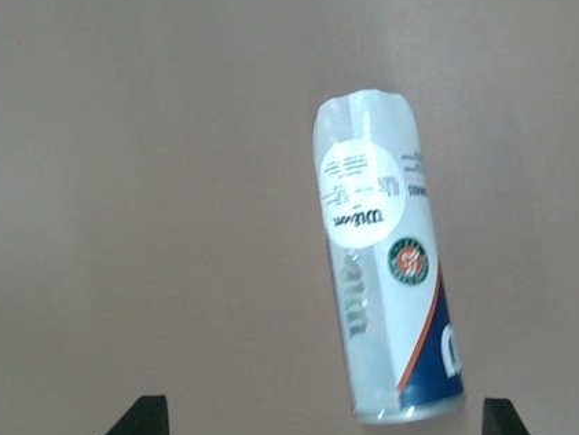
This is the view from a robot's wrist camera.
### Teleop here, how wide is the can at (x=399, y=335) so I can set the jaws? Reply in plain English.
The can at (x=399, y=335) measures 7cm across.

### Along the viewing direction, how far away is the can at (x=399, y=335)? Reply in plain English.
In camera coordinates, the can at (x=399, y=335) has a depth of 33cm.

